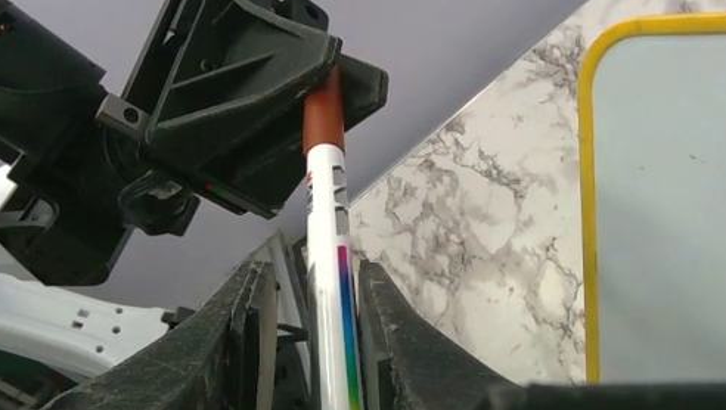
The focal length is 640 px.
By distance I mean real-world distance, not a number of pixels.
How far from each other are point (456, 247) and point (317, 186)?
0.439 m

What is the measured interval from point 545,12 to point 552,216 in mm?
327

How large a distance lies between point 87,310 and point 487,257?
12.93 inches

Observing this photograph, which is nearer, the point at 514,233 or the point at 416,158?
the point at 514,233

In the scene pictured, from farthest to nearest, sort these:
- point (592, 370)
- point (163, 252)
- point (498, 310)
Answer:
point (163, 252), point (498, 310), point (592, 370)

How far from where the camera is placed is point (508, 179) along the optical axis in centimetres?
59.7

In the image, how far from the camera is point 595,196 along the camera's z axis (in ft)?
0.796

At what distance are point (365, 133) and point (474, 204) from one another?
0.687 ft

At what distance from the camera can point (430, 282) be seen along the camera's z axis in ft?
1.890

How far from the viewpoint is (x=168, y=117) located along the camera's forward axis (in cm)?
22.5

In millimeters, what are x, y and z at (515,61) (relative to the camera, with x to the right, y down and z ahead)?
(182, -173, 772)

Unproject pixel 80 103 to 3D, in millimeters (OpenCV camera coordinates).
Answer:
(-134, -48, 296)

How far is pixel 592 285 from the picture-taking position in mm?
257

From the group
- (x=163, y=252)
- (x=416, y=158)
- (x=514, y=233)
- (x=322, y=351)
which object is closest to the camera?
(x=322, y=351)

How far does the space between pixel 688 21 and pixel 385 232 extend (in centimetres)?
48.8

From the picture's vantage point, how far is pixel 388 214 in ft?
2.251

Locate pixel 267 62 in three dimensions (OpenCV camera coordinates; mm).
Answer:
(-32, -47, 210)

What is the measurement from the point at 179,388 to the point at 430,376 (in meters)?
0.031

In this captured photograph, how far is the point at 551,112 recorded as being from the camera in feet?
2.025

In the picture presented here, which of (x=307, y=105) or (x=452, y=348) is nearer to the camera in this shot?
(x=452, y=348)

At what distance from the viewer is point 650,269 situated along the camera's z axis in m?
0.231

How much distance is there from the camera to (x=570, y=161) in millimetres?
559

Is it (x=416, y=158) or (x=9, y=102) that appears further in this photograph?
(x=416, y=158)
